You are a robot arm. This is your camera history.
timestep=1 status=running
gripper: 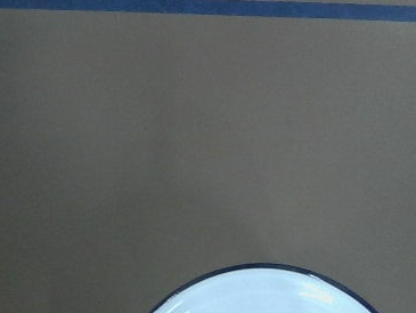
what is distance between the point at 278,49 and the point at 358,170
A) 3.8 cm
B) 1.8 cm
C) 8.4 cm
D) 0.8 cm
C
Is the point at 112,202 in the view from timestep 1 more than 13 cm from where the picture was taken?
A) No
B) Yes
B
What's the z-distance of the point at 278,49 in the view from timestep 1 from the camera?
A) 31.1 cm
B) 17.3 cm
A
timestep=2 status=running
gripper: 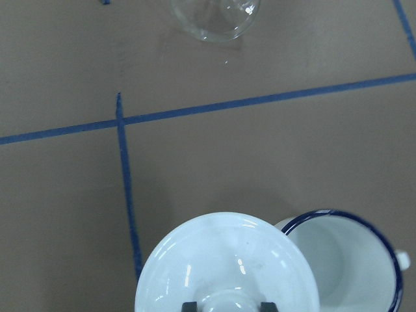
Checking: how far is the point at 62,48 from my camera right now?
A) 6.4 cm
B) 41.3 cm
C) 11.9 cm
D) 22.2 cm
B
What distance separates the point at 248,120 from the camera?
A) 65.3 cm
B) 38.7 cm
B
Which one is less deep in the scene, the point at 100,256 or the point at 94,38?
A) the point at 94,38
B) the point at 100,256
B
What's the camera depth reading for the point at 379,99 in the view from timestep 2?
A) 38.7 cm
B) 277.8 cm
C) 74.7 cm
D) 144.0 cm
A
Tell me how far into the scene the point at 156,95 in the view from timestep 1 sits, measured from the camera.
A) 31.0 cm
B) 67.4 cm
A
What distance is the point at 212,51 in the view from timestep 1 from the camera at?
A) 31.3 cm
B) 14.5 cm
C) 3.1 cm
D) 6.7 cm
A
